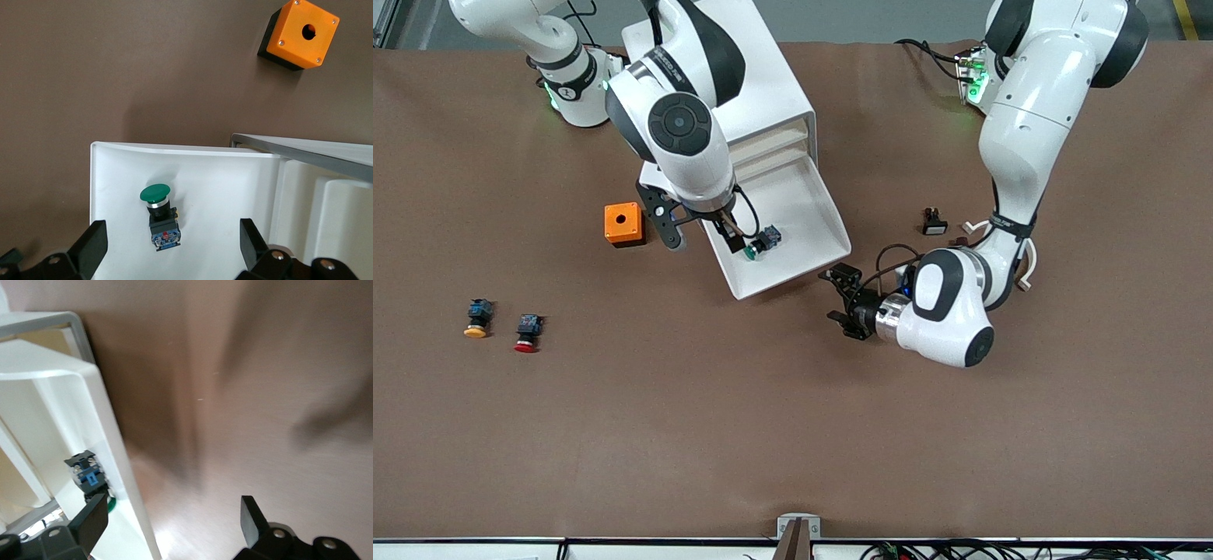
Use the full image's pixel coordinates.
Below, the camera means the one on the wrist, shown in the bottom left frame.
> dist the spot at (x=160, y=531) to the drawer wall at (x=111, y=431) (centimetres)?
Estimated: 42.5 centimetres.
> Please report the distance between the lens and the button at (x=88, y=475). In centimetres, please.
Around 26.1 centimetres.
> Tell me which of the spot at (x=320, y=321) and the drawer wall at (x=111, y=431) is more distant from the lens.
The drawer wall at (x=111, y=431) sits farther back.
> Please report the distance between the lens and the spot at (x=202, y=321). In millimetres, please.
It's 173 millimetres away.
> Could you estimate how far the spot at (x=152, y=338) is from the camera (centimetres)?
Roughly 22.7 centimetres from the viewpoint.
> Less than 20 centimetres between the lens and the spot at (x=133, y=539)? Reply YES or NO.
NO
